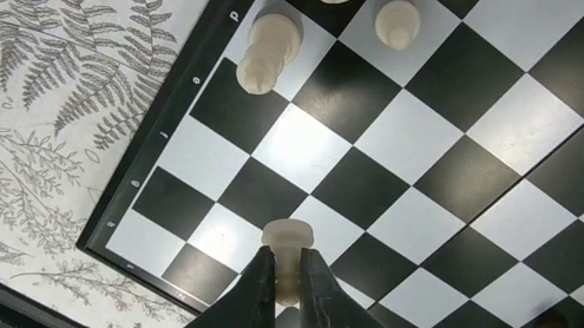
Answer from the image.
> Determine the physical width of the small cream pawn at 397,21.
From the image, the width of the small cream pawn at 397,21 is estimated at 0.016 m.
